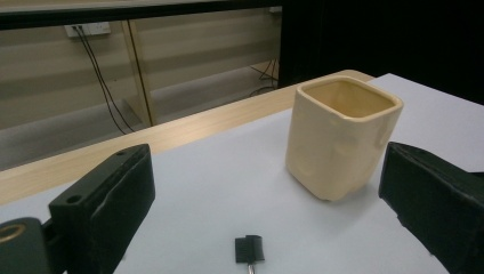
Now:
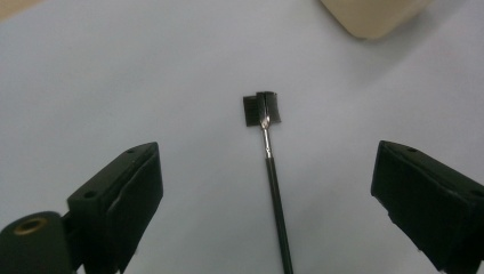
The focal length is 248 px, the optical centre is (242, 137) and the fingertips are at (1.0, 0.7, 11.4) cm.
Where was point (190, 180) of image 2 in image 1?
out of view
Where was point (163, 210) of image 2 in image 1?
out of view
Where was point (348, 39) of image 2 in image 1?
[316, 201]
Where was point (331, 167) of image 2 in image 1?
out of view
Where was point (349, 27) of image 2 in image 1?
[314, 192]
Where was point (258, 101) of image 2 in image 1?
[247, 241]
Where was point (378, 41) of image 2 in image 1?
[339, 203]
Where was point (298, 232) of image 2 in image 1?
out of view
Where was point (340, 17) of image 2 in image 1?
[307, 185]
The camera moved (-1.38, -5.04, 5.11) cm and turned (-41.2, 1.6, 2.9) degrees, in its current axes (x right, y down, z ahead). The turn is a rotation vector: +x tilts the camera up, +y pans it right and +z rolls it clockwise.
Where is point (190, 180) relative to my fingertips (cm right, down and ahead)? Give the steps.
Same point in image 1: out of view, so can't triangulate
Estimated depth ≈ 17.2 cm
Right of the camera = (x - centre x) × depth / focal length = (190 - 242) × 17.2 / 248 = -3.6 cm
Down from the camera = (y - centre y) × depth / focal length = (180 - 137) × 17.2 / 248 = 3.0 cm
Offset = (right, down, depth) - fingertips = (-3.6, 3.0, 17.2) - (1.0, 0.7, 11.4) = (-4.6, 2.3, 5.8) cm
If I closed now, would that point be between the fingertips? no
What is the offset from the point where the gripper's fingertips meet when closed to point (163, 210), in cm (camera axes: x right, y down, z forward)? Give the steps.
Same point in image 1: out of view, so can't triangulate
Estimated depth ≈ 16.8 cm
Right of the camera = (x - centre x) × depth / focal length = (163 - 242) × 16.8 / 248 = -5.4 cm
Down from the camera = (y - centre y) × depth / focal length = (210 - 137) × 16.8 / 248 = 4.9 cm
Offset = (right, down, depth) - fingertips = (-5.4, 4.9, 16.8) - (1.0, 0.7, 11.4) = (-6.4, 4.2, 5.4) cm
If I closed now, would that point be between the fingertips? no
